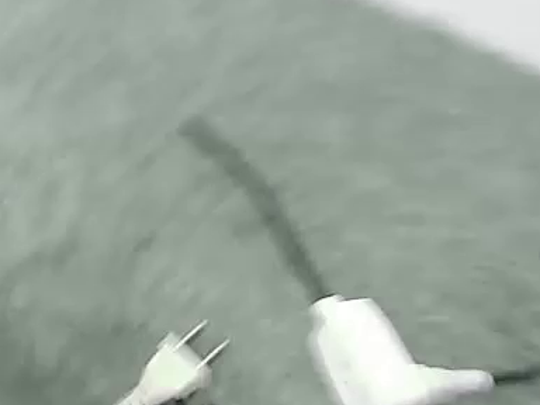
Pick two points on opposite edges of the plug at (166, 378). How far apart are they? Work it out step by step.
True size ≈ 2.1 cm
Edges: (146, 363), (189, 395)
Size in the image = √((189 - 146)² + (395 - 363)²) = 54 px
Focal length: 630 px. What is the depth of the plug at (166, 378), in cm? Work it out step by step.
Distance from the camera = focal length · true size / size in the image = 630 · 2.1 / 54 = 24.5 cm
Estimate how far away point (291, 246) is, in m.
0.29
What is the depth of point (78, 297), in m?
0.26
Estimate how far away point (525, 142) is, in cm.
35.2
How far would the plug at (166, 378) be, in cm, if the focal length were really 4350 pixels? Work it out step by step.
Distance from the camera = focal length · true size / size in the image = 4350 · 2.1 / 54 = 169.2 cm
